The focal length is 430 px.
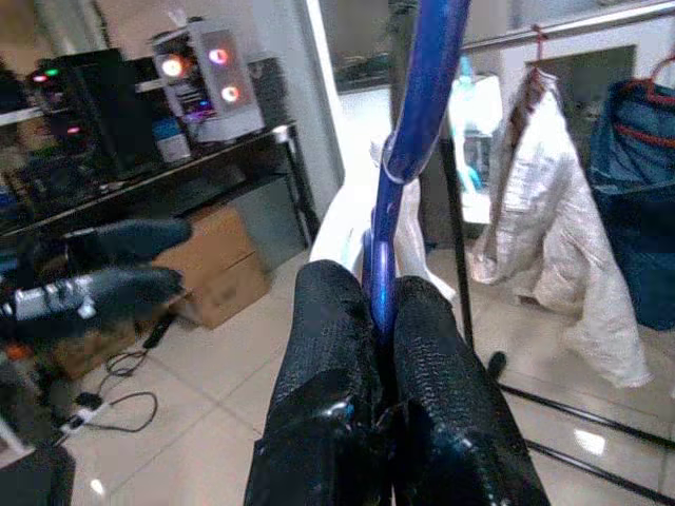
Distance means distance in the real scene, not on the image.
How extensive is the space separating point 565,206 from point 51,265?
0.627 metres

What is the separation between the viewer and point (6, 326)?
22.0cm

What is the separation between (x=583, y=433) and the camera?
942 mm

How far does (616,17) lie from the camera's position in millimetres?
593

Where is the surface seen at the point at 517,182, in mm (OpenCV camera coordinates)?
(278, -104, 654)

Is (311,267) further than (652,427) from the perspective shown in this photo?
No

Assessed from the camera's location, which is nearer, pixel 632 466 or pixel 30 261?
pixel 30 261

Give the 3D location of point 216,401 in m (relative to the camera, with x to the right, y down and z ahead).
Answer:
(-0.379, 0.474, 1.327)

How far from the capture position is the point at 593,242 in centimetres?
59.7

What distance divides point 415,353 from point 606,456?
107.4cm

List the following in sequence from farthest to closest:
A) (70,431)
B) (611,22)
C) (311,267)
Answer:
(70,431)
(611,22)
(311,267)

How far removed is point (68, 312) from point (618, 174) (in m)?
0.763

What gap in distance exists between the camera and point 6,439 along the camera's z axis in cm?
122.0

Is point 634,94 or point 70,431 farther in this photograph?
point 70,431

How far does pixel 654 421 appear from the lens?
0.926 m

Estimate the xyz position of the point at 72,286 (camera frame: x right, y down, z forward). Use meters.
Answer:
(-0.144, 0.020, 0.229)

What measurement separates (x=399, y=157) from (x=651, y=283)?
751 mm

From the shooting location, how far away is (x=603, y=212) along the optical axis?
0.650 meters

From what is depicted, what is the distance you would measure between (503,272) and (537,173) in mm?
186

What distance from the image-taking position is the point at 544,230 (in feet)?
2.246

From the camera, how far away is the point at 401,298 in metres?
0.081

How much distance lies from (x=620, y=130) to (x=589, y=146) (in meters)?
0.048

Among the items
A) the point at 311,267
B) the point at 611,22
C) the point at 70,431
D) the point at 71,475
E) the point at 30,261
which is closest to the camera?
the point at 311,267
